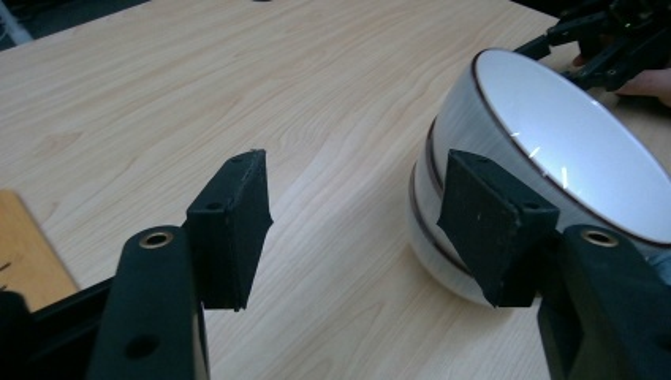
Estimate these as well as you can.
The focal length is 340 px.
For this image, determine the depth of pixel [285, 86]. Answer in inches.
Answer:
About 14.1 inches
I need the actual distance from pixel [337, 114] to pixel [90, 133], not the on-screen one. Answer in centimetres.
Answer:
About 22.5 centimetres
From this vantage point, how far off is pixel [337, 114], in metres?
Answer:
About 0.335 metres
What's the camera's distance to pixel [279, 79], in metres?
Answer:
About 0.364 metres
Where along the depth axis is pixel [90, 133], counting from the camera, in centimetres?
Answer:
About 30.7 centimetres
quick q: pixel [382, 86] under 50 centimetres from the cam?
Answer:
Yes
